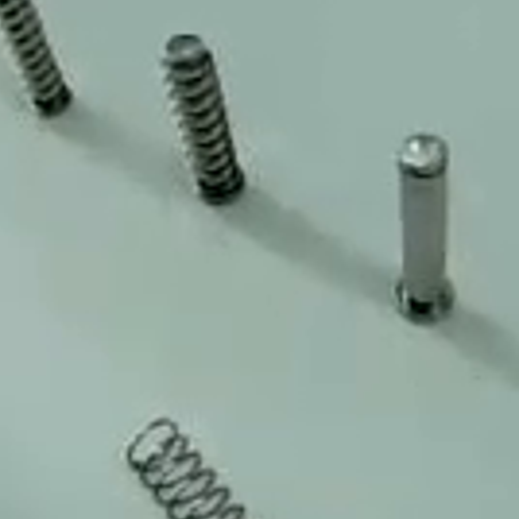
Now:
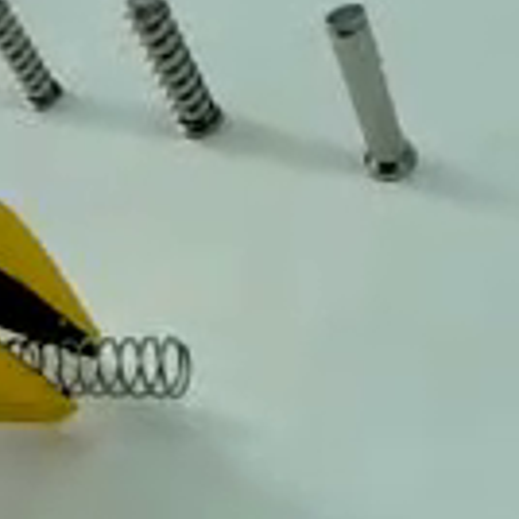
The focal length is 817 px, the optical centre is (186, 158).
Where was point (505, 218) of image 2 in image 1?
out of view
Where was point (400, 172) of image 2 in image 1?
[433, 315]
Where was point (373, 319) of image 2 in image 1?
[371, 491]
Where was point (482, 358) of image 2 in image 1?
out of view
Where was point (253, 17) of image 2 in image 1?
[301, 64]
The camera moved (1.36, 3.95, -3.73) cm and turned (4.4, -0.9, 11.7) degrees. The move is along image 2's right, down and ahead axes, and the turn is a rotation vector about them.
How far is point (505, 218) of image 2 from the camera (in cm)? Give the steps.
Match in image 1: out of view, so can't triangulate
Depth by eye ≈ 21.7 cm
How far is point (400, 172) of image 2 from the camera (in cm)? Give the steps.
Match in image 1: (433, 315)
Lens distortion: too large to triangulate
Depth by eye ≈ 24.5 cm
